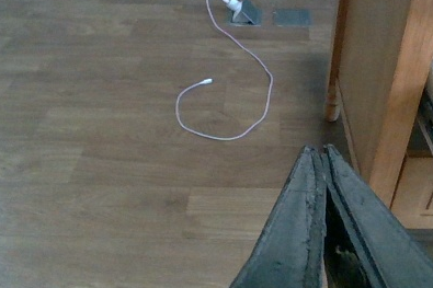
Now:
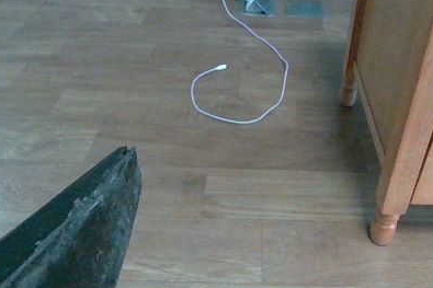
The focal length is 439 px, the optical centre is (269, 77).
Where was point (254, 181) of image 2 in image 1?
[237, 200]
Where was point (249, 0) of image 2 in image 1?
[236, 10]
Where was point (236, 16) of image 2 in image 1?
[222, 27]
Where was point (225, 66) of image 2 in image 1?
[210, 80]
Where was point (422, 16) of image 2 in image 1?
[388, 52]
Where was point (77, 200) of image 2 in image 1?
on the gripper
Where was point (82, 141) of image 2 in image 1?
[67, 161]
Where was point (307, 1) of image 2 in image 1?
[294, 10]
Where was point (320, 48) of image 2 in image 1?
[306, 60]
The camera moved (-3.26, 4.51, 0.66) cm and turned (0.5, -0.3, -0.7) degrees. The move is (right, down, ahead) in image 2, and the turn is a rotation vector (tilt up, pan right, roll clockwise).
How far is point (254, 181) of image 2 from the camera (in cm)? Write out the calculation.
Same point in image 1: (237, 200)
Lens distortion: small
Without the rotation = (237, 200) rotated by (-0.5, 0.3, 0.7) degrees = (238, 204)
Shift in y = 204 − 181 = 23 px
Pixels from centre = 204 − 77 = 127 px
Depth = (focal length × move down − pixels from centre × move ahead) ÷ shift = (439 × 4.51 − 127 × 0.66) ÷ 23 = (1979.89 − 83.82) ÷ 23 = 1896.07 ÷ 23 = 82.4 cm
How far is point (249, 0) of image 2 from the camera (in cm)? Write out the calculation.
Same point in image 1: (236, 10)
Lens distortion: small
Without the rotation = (236, 10) rotated by (-0.5, 0.3, 0.7) degrees = (239, 14)
Shift in y = 14 − 0 = 14 px
Pixels from centre = 14 − 77 = -63 px
Depth = (focal length × move down − pixels from centre × move ahead) ÷ shift = (439 × 4.51 − (-63) × 0.66) ÷ 14 = (1979.89 − (-41.58)) ÷ 14 = 2021.47 ÷ 14 = 144.4 cm
